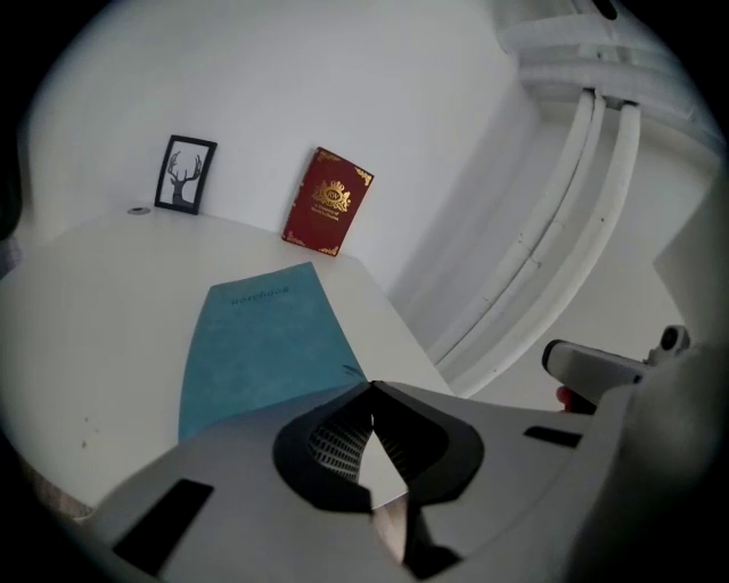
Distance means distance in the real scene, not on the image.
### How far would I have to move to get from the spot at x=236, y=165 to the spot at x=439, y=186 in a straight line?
26.0 in

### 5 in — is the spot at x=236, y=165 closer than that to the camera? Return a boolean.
False

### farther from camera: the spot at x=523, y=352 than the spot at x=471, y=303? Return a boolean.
False

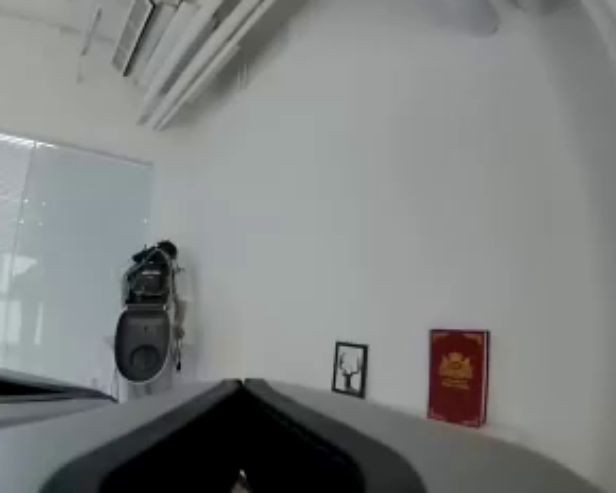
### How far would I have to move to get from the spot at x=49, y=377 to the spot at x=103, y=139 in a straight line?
80.8 in

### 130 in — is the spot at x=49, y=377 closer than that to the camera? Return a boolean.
True

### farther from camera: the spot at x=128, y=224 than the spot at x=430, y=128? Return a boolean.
True

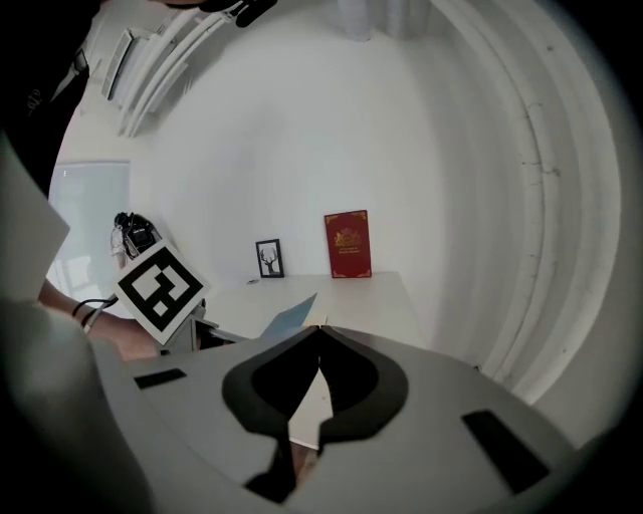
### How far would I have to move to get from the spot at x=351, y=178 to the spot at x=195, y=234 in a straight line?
46.2 in

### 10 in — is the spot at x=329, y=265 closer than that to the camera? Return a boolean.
False

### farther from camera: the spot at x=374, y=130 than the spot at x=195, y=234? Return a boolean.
False

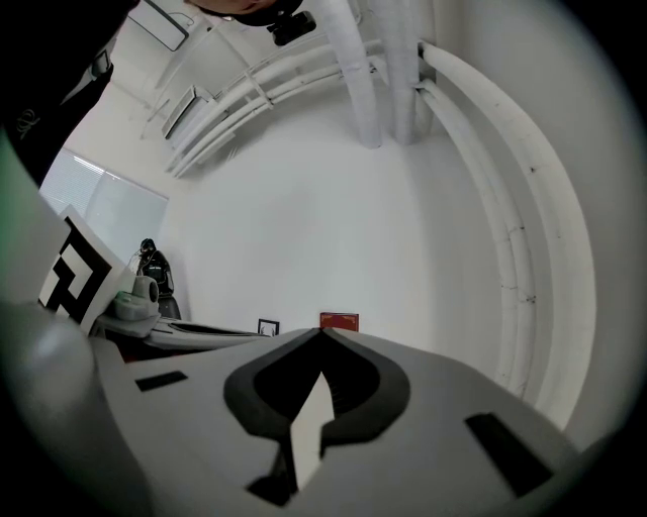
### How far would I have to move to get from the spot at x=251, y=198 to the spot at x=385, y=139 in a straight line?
41.7 in

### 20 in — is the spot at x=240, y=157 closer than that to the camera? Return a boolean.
False

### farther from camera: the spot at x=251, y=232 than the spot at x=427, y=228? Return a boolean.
True

